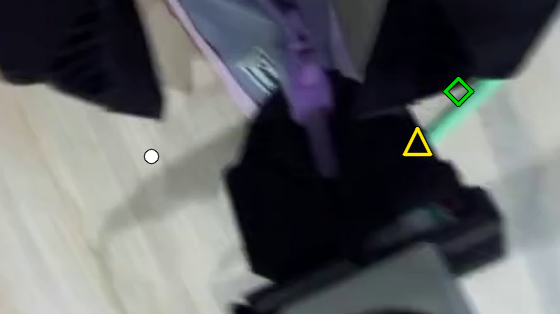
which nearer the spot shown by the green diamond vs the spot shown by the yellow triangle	The spot shown by the yellow triangle.
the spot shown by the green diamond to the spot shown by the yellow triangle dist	142 mm.
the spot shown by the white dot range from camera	322 mm.
